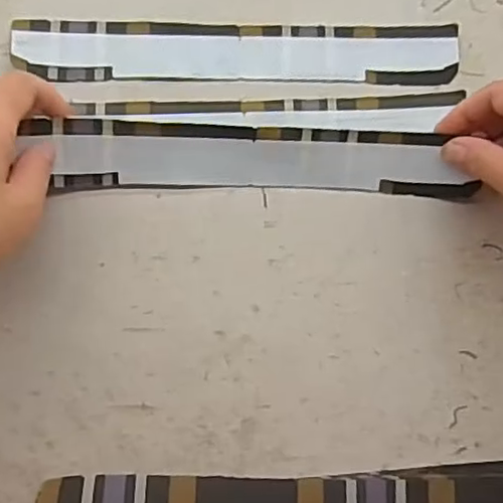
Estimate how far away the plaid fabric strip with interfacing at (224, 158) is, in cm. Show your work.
Edges: (21, 143), (441, 149)
Actual span ≈ 23.6 cm
Span in the image = √((441 - 21)² + (149 - 143)²) = 420 px
Focal length ≈ 630 px
Depth = focal length · actual span / span in the image = 630 · 23.6 / 420 = 35.4 cm
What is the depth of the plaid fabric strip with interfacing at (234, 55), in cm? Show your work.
Edges: (8, 52), (459, 55)
Actual span ≈ 26.6 cm
Span in the image = √((459 - 8)² + (55 - 52)²) = 451 px
Depth = focal length · actual span / span in the image = 630 · 26.6 / 451 = 37.2 cm
